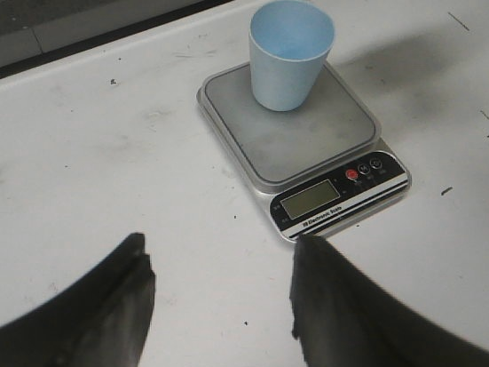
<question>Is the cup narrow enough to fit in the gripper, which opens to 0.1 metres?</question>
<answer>Yes</answer>
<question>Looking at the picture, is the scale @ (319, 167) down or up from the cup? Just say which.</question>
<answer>Down</answer>
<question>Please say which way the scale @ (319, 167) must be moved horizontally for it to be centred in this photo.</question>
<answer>Left</answer>
